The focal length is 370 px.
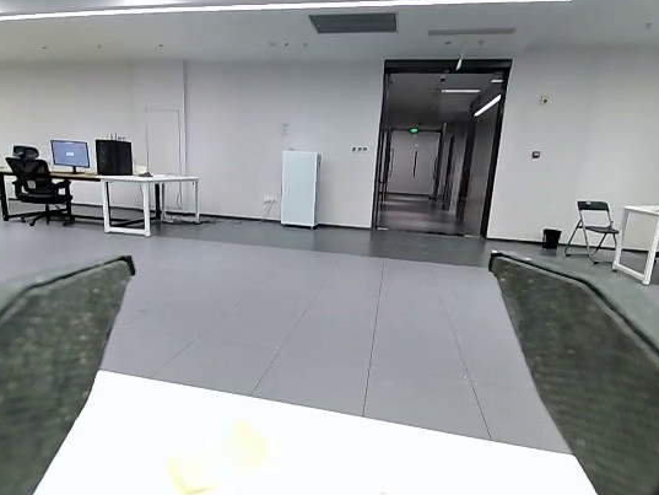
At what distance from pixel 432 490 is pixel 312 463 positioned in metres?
0.115

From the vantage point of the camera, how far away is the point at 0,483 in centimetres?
7.1

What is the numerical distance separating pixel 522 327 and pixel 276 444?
14.13 inches

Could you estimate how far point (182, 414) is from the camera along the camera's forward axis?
426 millimetres

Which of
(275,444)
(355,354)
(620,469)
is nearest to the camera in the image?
(620,469)

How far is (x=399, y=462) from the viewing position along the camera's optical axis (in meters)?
0.368

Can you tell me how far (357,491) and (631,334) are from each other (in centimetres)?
34.0

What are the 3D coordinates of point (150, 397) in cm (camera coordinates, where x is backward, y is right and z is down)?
(-45.8, -22.0, 18.4)

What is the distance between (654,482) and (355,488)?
0.329 metres

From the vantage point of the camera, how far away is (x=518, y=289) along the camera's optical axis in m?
0.091

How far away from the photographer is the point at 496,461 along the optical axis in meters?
0.374

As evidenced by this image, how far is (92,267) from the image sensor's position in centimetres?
9.1

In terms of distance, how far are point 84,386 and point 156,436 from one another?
0.364 m

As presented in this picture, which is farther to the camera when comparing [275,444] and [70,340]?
[275,444]

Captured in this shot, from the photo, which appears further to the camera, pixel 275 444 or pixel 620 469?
pixel 275 444

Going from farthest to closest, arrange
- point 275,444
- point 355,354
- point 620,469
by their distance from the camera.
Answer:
1. point 355,354
2. point 275,444
3. point 620,469

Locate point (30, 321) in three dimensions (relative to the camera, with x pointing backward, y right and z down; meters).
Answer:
(-0.074, -0.059, 0.015)

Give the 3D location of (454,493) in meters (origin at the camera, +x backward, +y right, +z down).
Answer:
(-0.336, 0.115, 0.226)

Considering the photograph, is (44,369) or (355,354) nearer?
(44,369)

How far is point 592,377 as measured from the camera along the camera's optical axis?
0.233 ft

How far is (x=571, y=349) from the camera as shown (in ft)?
0.247

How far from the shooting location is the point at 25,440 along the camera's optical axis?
7.5 cm
